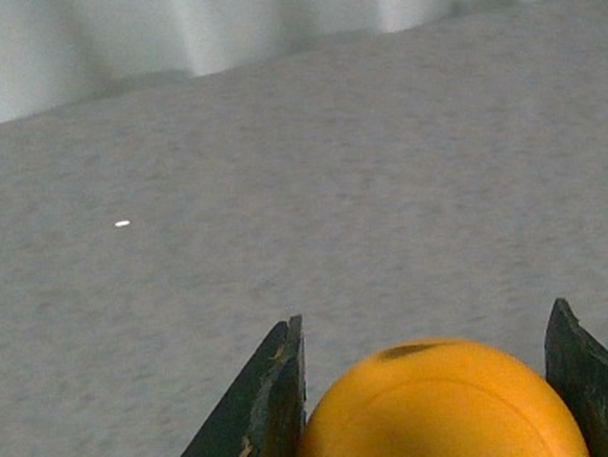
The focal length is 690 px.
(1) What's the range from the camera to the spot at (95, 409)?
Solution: About 34.7cm
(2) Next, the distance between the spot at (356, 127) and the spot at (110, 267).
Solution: About 17.0cm
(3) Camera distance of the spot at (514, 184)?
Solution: About 39.1cm
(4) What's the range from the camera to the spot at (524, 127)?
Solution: About 41.6cm
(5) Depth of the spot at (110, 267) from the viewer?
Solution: About 39.6cm
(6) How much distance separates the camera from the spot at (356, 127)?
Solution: About 43.5cm
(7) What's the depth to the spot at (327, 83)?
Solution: About 46.2cm
